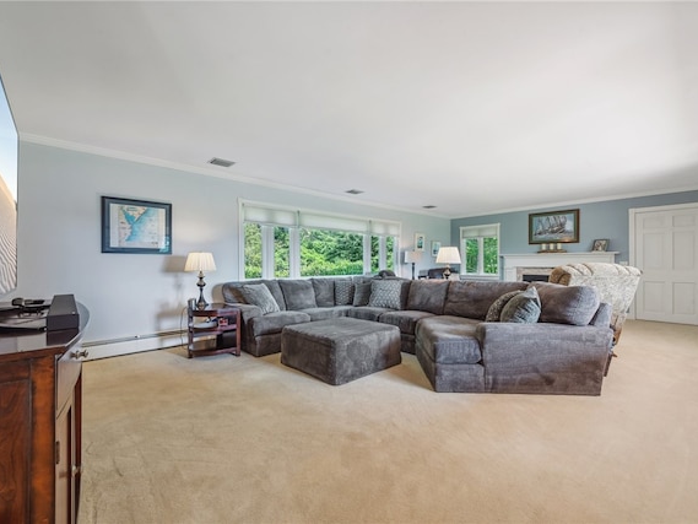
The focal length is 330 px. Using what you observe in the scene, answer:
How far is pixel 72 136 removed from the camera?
3.36 metres

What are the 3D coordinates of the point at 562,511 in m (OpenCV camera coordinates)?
(0.91, 1.07, 1.42)

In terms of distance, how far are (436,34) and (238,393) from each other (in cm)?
284

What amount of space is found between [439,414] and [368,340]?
0.96 meters

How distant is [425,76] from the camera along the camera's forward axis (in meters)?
2.28

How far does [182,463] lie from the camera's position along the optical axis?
1.77 m

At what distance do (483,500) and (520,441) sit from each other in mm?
628

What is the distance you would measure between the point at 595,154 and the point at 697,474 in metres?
3.37

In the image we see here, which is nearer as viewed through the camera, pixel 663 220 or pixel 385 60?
pixel 385 60

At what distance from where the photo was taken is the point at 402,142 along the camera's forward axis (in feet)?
11.7

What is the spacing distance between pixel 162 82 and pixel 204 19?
2.69 ft

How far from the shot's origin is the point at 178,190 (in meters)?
4.29

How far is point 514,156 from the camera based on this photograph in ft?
13.0

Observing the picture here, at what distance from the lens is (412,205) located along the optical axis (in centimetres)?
734

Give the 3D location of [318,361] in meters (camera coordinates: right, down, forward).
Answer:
(-0.27, 0.89, 2.99)

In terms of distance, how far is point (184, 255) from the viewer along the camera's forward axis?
431 cm

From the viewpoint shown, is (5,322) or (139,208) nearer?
(5,322)

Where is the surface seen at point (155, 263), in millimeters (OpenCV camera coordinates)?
(-2364, 15, 4081)

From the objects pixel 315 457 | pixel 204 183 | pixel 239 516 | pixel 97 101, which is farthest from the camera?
pixel 204 183

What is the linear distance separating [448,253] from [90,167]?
4.64m

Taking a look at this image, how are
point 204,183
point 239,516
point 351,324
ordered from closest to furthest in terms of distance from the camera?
point 239,516
point 351,324
point 204,183

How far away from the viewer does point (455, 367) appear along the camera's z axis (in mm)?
2717

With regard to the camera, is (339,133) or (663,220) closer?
(339,133)
